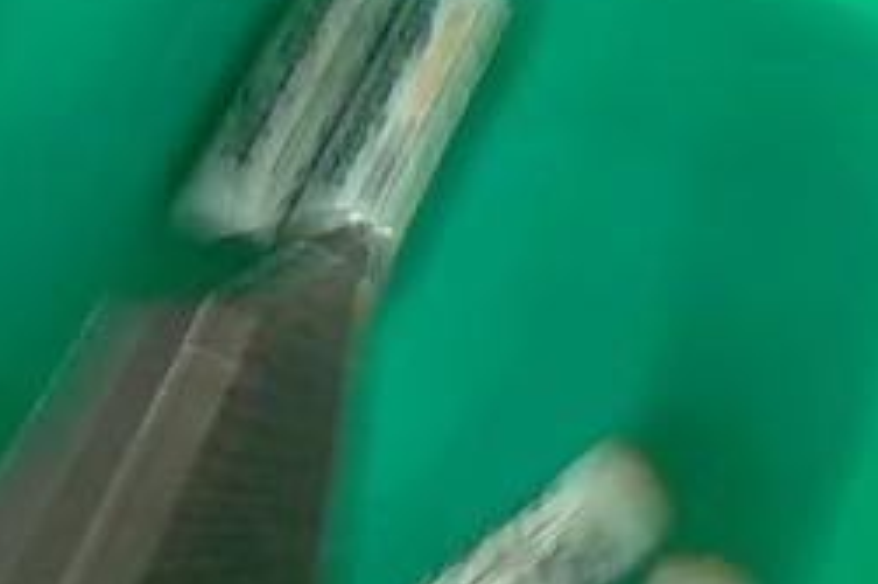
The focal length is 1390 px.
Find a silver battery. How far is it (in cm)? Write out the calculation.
Pixel: (250, 173)
Edge pixels: (260, 59), (345, 106)
Apparent span = √((345 - 260)² + (106 - 59)²) = 97 px
Physical span ≈ 1.3 cm
Distance = focal length · physical span / apparent span = 1390 · 1.3 / 97 = 18.6 cm
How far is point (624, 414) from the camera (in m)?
0.18
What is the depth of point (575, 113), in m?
0.19
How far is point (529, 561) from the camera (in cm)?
16.3
